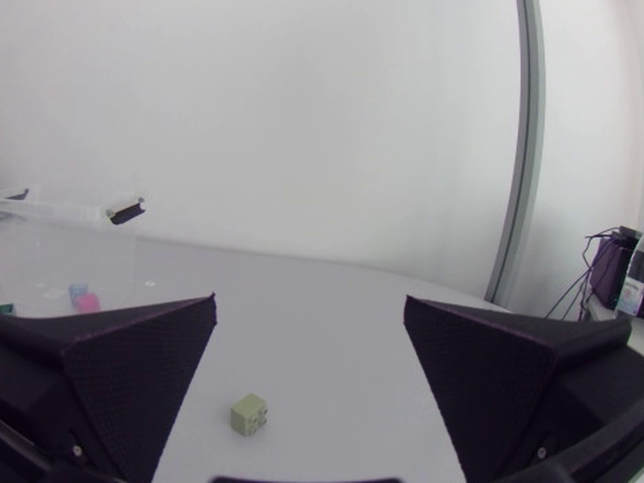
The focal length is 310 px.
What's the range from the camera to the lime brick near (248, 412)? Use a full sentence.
The lime brick near (248, 412) sits 0.244 m from the camera.
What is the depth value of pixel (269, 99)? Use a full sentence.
Measured from the camera, pixel (269, 99) is 0.703 m away.
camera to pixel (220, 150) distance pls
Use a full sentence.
The camera is separated from pixel (220, 150) by 0.724 m.
